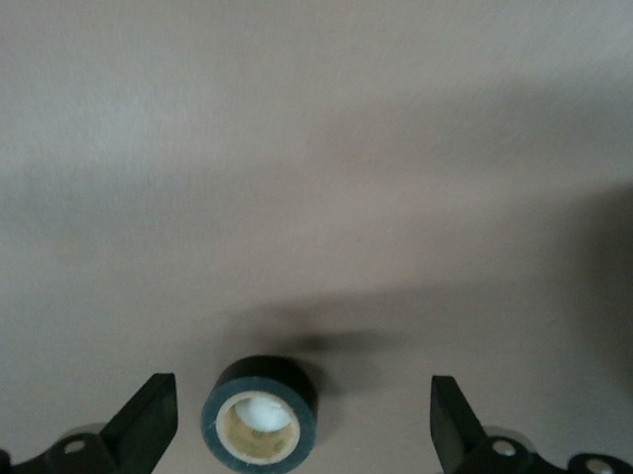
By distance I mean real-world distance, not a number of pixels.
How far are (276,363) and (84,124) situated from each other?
0.128 meters

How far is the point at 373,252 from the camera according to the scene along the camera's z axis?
0.181m

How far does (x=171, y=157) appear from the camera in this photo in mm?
178

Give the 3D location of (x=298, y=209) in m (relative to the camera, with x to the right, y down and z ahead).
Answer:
(-0.007, -0.011, 0.179)

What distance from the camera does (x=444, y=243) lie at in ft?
0.580

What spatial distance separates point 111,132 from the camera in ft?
0.584

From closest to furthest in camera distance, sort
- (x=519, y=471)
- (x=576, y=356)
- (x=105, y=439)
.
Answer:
(x=519, y=471) → (x=105, y=439) → (x=576, y=356)

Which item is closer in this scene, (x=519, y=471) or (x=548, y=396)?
(x=519, y=471)

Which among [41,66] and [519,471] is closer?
[519,471]

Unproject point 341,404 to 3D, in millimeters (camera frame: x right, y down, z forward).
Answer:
(11, 78, 199)

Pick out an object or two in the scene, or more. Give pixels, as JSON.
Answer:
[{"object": "black ring", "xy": [258, 417]}]

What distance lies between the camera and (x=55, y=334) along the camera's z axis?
0.203 m

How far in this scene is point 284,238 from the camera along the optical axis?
0.182 meters

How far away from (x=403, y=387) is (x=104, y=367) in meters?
0.140

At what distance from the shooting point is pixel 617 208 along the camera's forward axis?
0.549 ft

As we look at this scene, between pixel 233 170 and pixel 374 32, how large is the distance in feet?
0.248

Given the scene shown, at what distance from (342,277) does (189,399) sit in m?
0.096

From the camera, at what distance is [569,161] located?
0.165m
